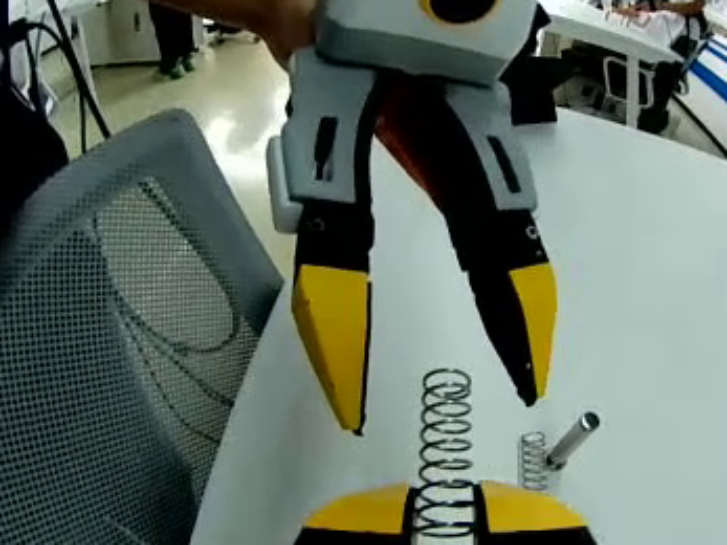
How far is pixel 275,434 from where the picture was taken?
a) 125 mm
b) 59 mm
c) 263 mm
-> c
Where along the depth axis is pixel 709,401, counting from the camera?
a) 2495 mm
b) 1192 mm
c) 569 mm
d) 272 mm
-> d
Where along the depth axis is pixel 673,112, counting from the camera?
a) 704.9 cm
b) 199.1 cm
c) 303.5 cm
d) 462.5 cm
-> c
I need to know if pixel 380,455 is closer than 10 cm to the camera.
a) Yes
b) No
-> b
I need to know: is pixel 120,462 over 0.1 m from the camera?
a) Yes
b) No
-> a
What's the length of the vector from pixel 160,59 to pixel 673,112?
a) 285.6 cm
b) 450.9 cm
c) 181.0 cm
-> b
